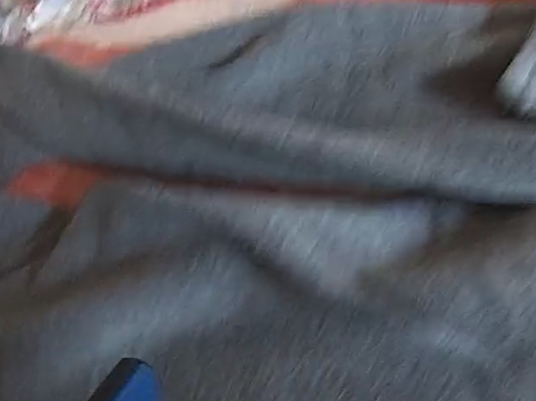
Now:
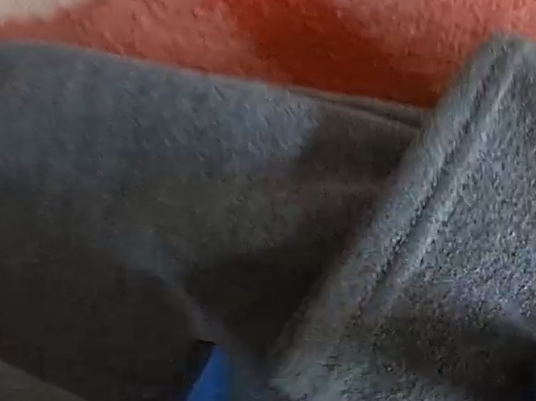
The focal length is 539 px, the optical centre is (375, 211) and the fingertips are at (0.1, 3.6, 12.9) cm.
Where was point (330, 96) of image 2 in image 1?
[490, 0]
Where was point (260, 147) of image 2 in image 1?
[463, 24]
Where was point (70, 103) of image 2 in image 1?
[340, 26]
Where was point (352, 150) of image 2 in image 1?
[510, 17]
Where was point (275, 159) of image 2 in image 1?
[473, 28]
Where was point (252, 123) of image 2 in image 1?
[455, 15]
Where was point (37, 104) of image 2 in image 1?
[319, 29]
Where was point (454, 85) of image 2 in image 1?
out of view
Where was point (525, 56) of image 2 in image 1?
out of view
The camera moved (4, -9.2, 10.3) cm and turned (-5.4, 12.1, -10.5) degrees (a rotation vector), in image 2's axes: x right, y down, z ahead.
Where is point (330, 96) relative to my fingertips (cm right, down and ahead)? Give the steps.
Same point in image 1: (490, 0)
Lens distortion: too large to triangulate
Depth ~ 15.6 cm
Right of the camera = (x - centre x) * depth / focal length = (330 - 375) * 15.6 / 539 = -1.3 cm
Down from the camera = (y - centre y) * depth / focal length = (96 - 211) * 15.6 / 539 = -3.3 cm
Offset = (right, down, depth) - fingertips = (-1.3, -3.3, 15.6) - (0.1, 3.6, 12.9) = (-1.4, -6.9, 2.7) cm
Would closing now pinch that exact spot? no
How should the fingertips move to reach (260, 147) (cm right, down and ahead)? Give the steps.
Same point in image 1: (463, 24)
Lens distortion: too large to triangulate
Depth ~ 14.1 cm
Right of the camera = (x - centre x) * depth / focal length = (260 - 375) * 14.1 / 539 = -3.0 cm
Down from the camera = (y - centre y) * depth / focal length = (147 - 211) * 14.1 / 539 = -1.7 cm
Offset = (right, down, depth) - fingertips = (-3.0, -1.7, 14.1) - (0.1, 3.6, 12.9) = (-3.1, -5.3, 1.2) cm
Would closing now pinch that exact spot? no
